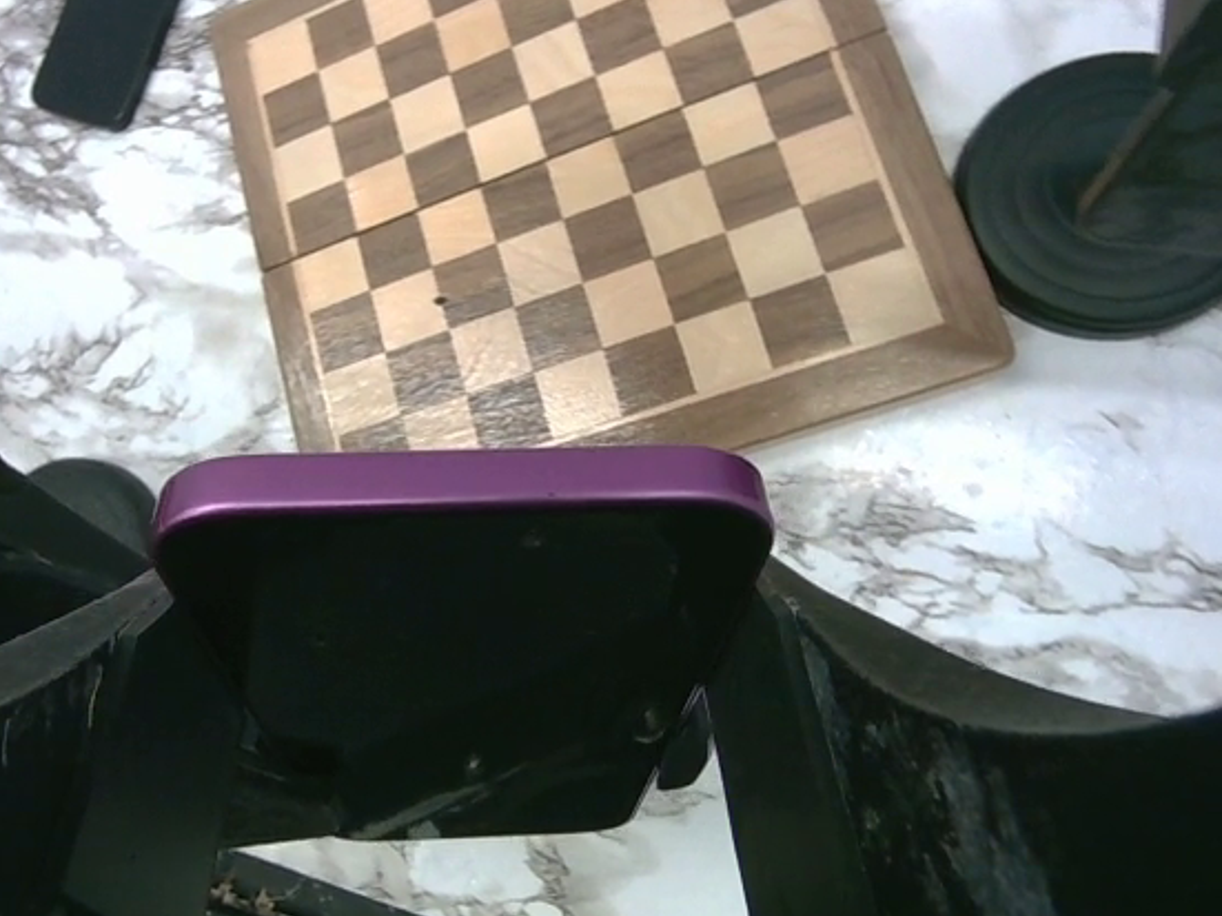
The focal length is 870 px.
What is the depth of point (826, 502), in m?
0.352
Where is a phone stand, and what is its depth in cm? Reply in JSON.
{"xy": [1081, 276], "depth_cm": 32.5}
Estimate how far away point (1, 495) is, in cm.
15.1
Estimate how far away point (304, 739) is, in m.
0.138
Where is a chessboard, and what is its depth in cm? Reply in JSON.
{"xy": [593, 178], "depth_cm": 37.0}
